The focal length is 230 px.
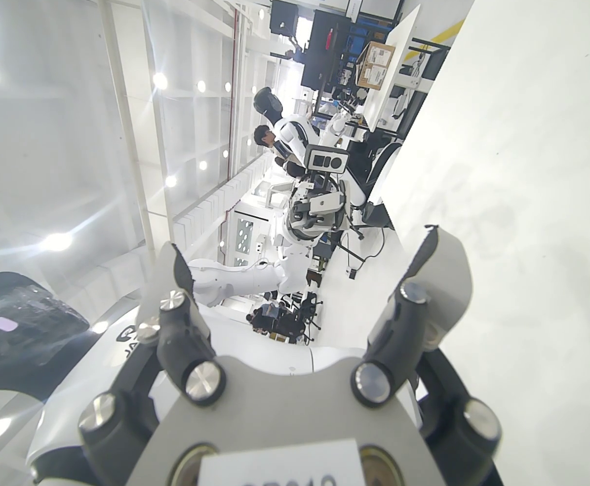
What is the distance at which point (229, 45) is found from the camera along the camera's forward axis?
4342 mm

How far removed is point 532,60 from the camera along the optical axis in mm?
234

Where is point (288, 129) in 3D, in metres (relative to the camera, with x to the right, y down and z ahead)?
(-0.032, -0.857, 1.605)

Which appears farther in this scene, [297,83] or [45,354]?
[297,83]

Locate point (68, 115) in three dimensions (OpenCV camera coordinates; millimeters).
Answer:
(-2629, -1499, 2451)

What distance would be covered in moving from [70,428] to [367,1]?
5.58m

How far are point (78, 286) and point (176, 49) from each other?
4.04m

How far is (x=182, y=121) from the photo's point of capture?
387.4cm

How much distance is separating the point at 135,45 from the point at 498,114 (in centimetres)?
392.9

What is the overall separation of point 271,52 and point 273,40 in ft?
0.91

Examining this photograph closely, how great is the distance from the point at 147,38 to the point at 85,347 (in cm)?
373.7

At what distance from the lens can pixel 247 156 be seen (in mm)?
5956

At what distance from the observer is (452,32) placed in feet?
6.03

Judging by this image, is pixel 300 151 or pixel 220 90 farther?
pixel 220 90

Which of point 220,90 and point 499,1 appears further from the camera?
point 220,90

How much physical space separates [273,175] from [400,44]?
483.9 centimetres

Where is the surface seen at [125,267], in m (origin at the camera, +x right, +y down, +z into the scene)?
(-3.096, 0.431, 4.027)

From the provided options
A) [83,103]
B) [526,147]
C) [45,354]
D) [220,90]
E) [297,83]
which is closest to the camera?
[526,147]

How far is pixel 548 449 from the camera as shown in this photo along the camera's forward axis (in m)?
0.15

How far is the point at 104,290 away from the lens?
3814 mm

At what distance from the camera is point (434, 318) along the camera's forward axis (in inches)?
2.92

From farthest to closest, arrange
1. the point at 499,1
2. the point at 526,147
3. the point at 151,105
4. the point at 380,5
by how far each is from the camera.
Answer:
1. the point at 380,5
2. the point at 151,105
3. the point at 499,1
4. the point at 526,147

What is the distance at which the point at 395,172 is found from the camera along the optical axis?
56.0 cm
